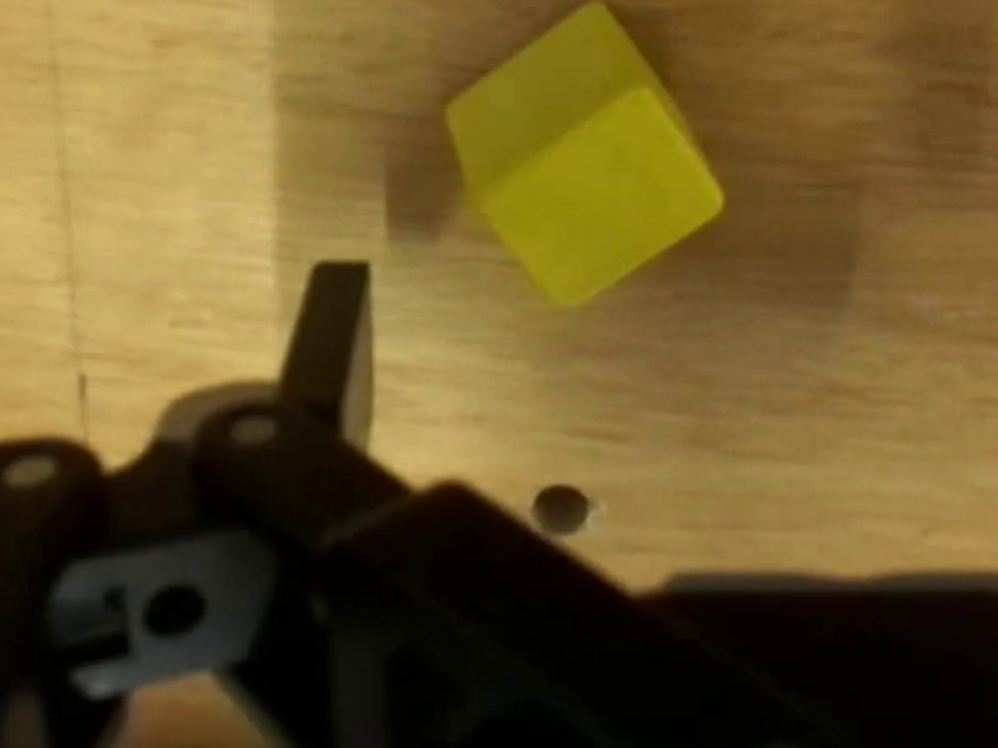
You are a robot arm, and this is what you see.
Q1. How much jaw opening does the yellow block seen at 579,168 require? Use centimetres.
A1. 2.9 cm

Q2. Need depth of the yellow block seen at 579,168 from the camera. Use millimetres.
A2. Close to 157 mm.

